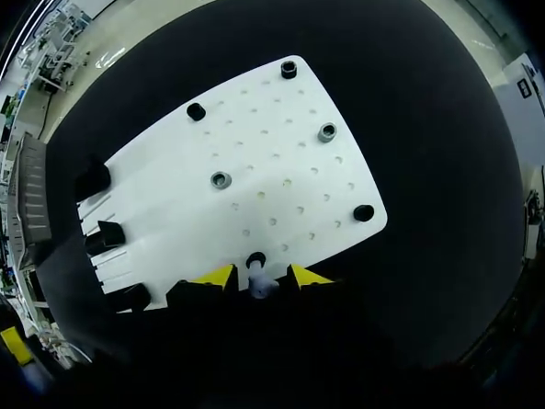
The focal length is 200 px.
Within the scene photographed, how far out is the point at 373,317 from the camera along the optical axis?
0.428 ft

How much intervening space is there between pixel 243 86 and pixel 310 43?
0.274 ft

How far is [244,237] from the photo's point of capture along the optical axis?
0.134m

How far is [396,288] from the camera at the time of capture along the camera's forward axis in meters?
0.129

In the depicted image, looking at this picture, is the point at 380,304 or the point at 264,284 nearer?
the point at 264,284

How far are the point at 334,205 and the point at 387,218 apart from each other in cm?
4.7

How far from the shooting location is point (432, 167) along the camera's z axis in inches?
5.00

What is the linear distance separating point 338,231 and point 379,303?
0.258 ft

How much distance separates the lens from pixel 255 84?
13.4cm

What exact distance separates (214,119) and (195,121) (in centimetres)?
1.7

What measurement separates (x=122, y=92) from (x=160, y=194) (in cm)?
15.5

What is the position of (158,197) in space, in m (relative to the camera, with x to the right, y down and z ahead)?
(-0.093, -0.005, 0.140)

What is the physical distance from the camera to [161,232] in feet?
0.458

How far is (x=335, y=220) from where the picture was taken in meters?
0.130

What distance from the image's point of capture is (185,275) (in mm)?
138

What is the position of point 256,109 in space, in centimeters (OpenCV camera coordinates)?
(-1.2, -7.1, 13.4)

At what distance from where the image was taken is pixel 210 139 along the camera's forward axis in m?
0.137

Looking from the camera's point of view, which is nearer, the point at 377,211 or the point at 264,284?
the point at 264,284

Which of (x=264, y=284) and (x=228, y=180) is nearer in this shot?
(x=264, y=284)

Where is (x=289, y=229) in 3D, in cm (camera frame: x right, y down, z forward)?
(1.2, 1.7, 13.2)

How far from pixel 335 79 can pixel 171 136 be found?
14.7 cm
